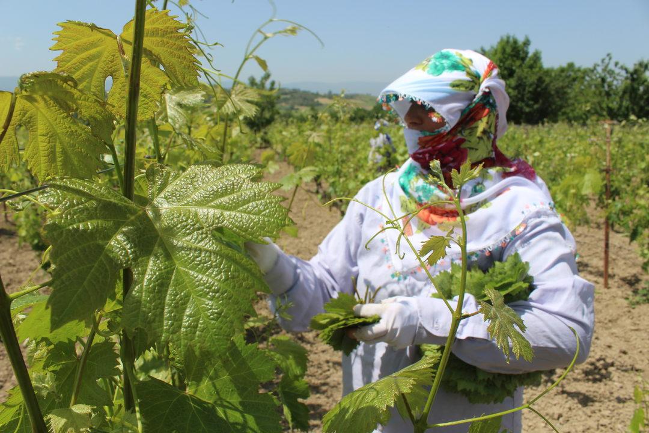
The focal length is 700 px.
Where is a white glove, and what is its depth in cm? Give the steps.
Position in the image: (390, 321)
Edges: (354, 332), (419, 318)
Size in the image = sqrt((419 - 354)^2 + (332 - 318)^2) = 66 px
Physical size: about 13.5 cm
Distance = focal length * physical size / size in the image = 700 * 13.5 / 66 = 143.2 cm
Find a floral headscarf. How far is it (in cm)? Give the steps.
Position in the image: (462, 129)
Edges: (444, 221), (458, 50)
Size in the image = sqrt((458 - 444)^2 + (221 - 50)^2) = 172 px
Physical size: about 42.9 cm
Distance = focal length * physical size / size in the image = 700 * 42.9 / 172 = 174.6 cm
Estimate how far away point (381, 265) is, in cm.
172.1
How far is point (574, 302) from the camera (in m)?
1.46
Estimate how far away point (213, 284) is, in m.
0.77
